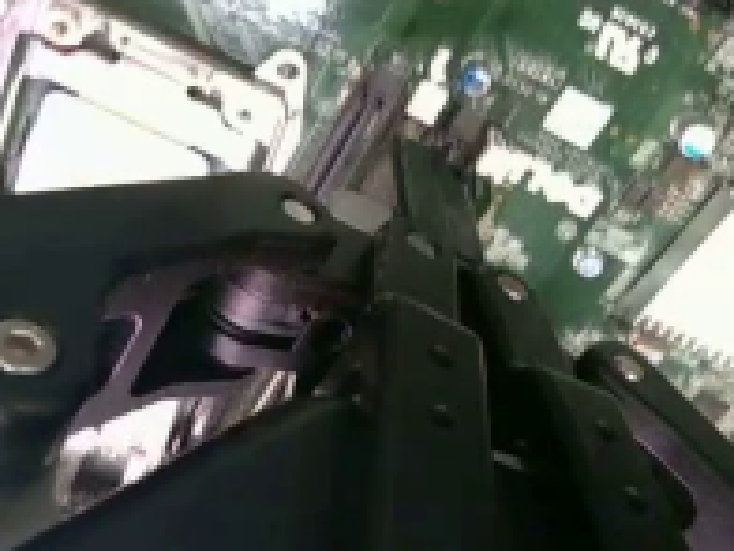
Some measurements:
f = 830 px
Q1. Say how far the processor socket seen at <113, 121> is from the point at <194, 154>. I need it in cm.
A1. 2.1 centimetres

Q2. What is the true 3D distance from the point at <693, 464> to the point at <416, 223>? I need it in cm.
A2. 5.4 centimetres

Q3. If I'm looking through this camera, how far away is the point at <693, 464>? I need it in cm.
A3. 10.8 centimetres

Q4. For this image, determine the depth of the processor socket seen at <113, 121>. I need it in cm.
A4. 19.6 centimetres

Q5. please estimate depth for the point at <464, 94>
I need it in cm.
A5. 18.2 centimetres

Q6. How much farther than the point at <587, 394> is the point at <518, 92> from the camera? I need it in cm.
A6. 9.1 centimetres

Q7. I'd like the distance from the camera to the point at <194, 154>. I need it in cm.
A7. 20.1 centimetres

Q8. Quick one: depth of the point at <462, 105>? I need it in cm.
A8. 17.9 centimetres

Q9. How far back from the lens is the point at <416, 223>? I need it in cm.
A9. 13.3 centimetres

